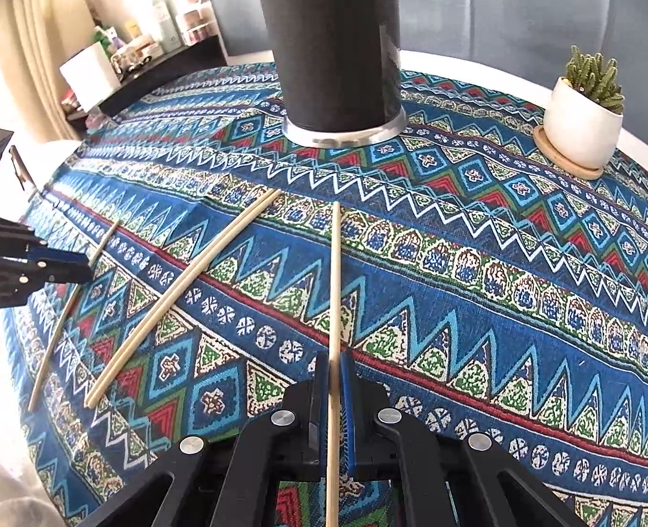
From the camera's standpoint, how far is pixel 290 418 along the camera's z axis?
0.244 ft

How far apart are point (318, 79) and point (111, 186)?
261 millimetres

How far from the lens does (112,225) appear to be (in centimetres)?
22.4

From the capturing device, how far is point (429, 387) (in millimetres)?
114

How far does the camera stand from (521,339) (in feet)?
0.390

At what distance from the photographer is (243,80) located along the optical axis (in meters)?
0.397

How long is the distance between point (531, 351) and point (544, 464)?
0.058m

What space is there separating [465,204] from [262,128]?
205mm

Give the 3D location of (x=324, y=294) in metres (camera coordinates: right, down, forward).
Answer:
(0.000, 0.016, 0.150)

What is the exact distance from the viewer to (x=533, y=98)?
315mm

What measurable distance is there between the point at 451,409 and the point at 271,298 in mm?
104

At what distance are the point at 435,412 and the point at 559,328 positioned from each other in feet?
0.277

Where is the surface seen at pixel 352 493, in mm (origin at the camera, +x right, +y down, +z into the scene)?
(12, 93, 92)

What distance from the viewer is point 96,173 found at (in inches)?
12.34

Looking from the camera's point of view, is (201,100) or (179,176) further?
(201,100)

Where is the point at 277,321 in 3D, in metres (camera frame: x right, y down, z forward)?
(-0.023, 0.029, 0.144)

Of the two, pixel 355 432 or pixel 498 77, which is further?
pixel 498 77

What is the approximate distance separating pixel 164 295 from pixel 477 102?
0.353 meters

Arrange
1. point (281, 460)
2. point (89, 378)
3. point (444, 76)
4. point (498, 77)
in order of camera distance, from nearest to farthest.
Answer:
1. point (281, 460)
2. point (89, 378)
3. point (498, 77)
4. point (444, 76)

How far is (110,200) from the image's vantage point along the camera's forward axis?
254 millimetres

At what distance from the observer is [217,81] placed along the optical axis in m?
0.427

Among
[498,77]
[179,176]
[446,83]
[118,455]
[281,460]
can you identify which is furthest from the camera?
[498,77]

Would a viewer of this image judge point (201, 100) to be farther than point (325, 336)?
Yes
